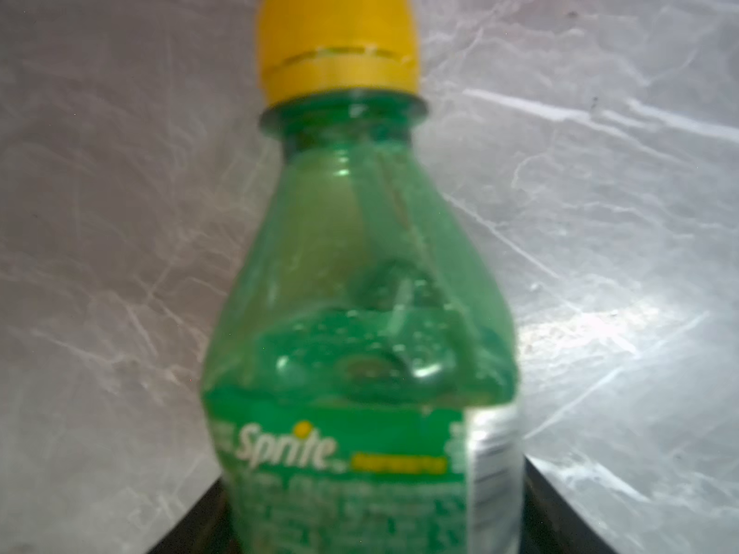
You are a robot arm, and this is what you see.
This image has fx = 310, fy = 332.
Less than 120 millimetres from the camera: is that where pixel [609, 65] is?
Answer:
Yes
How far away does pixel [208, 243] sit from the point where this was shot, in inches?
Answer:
4.0 inches
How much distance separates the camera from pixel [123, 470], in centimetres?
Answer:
13.0 centimetres
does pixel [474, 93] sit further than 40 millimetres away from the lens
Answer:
Yes
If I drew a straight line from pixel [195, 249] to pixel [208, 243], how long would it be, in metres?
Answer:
0.005 metres
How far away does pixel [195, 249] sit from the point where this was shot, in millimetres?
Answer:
102 millimetres
